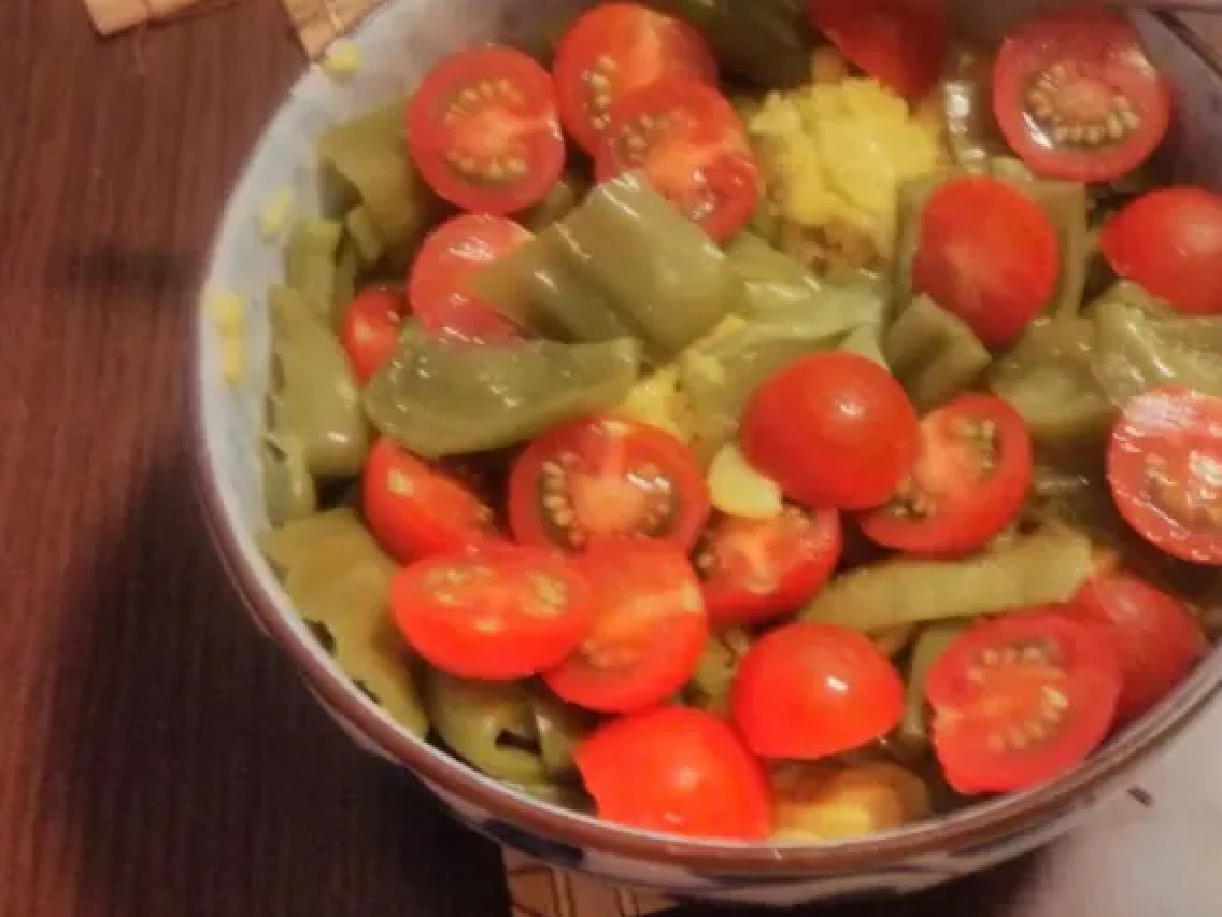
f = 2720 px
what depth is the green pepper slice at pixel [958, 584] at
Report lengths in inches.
17.0 inches from the camera.
